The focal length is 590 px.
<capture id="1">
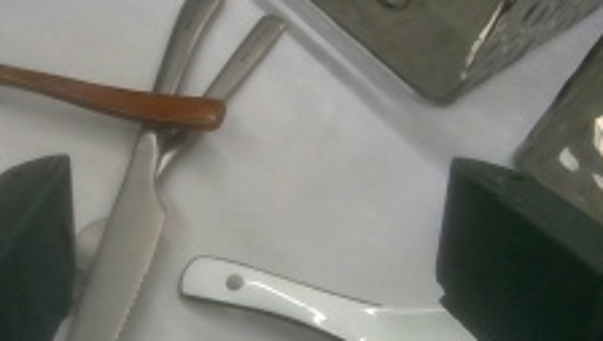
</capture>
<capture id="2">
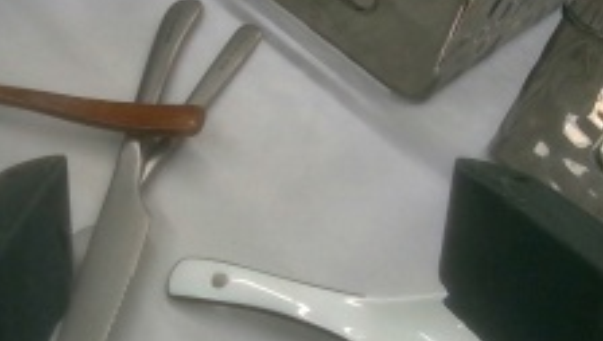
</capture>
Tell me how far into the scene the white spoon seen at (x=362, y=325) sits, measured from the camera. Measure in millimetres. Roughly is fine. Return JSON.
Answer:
{"answer_mm": 203}
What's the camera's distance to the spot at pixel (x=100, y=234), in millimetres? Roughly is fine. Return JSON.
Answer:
{"answer_mm": 208}
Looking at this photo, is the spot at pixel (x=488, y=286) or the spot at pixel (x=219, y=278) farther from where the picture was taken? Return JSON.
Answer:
{"answer": "spot at pixel (x=219, y=278)"}
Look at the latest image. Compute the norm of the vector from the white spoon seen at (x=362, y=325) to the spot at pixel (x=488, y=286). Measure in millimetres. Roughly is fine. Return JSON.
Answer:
{"answer_mm": 113}
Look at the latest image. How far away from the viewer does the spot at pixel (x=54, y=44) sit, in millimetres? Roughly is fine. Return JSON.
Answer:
{"answer_mm": 279}
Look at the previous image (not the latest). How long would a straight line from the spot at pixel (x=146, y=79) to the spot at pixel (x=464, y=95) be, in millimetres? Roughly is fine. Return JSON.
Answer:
{"answer_mm": 145}
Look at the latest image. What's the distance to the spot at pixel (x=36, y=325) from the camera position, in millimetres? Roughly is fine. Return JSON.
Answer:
{"answer_mm": 78}
